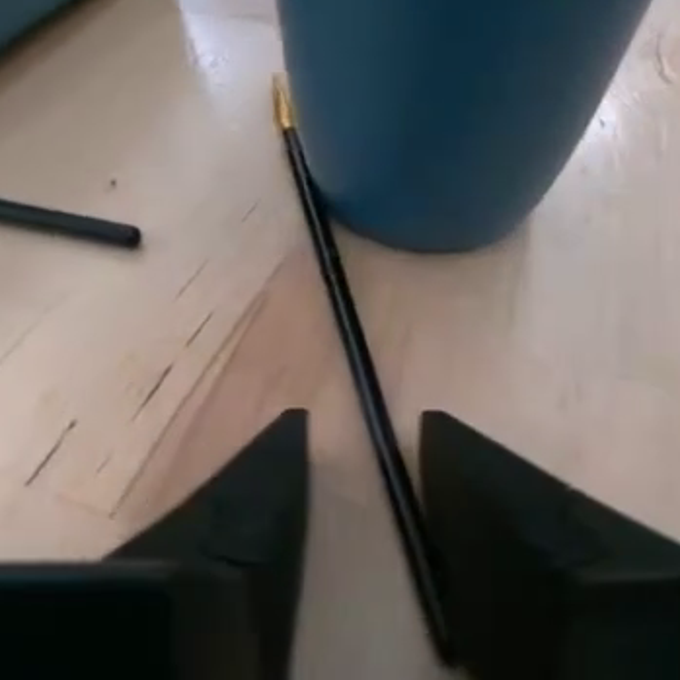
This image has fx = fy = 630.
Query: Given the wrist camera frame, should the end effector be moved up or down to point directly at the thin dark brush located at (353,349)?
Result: up
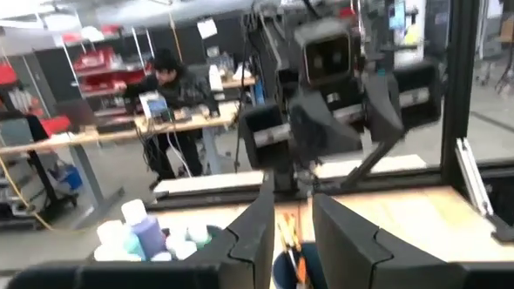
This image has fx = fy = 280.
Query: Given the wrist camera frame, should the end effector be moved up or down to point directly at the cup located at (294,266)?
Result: down
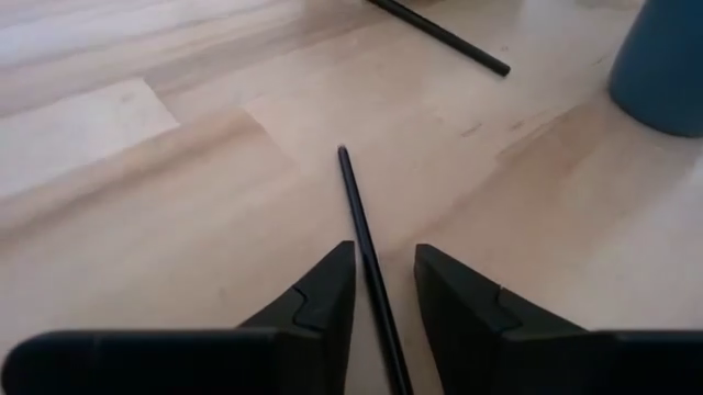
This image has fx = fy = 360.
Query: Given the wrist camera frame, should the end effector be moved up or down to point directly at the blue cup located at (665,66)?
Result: up
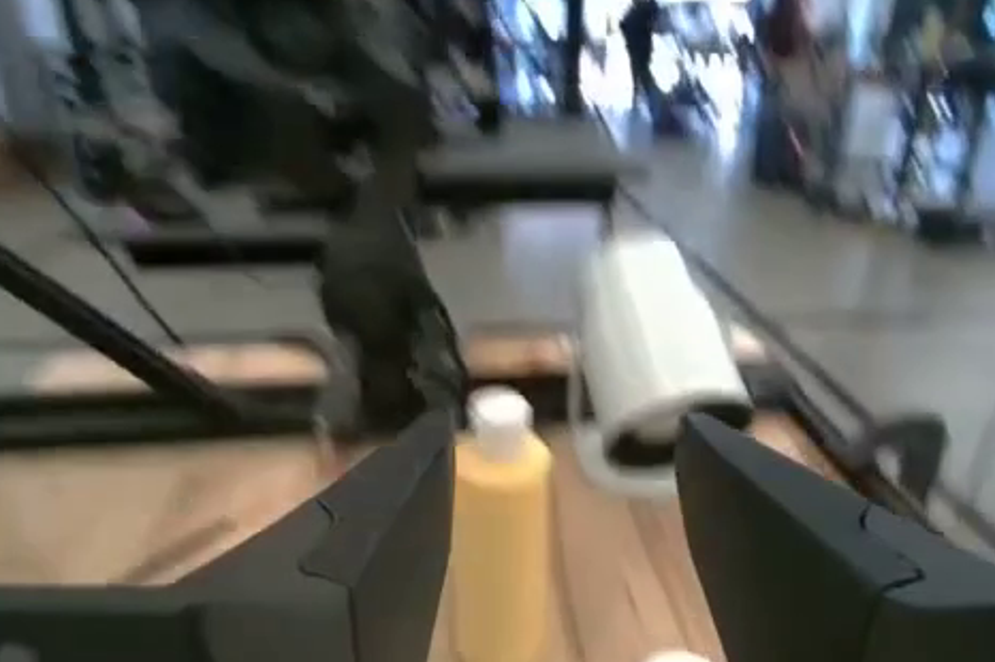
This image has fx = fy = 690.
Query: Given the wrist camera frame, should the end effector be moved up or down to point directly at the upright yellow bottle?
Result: down
